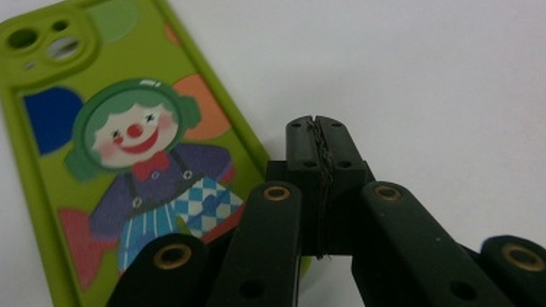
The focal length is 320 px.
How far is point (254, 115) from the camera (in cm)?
13.0
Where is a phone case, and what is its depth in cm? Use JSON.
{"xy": [142, 158], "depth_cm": 10.9}
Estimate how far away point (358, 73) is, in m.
0.14
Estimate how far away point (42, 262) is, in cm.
9.7
